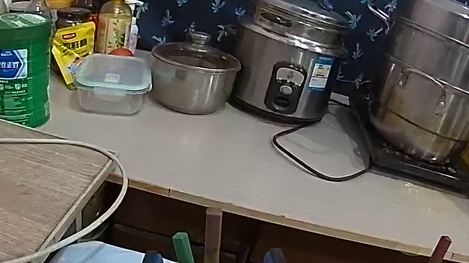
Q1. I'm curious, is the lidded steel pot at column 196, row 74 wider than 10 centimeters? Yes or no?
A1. Yes.

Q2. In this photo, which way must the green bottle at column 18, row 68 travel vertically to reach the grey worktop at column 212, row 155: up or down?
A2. down

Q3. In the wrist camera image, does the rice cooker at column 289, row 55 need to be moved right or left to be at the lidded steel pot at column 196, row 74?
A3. left

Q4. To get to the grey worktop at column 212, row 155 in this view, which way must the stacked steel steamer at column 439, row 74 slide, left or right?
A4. left

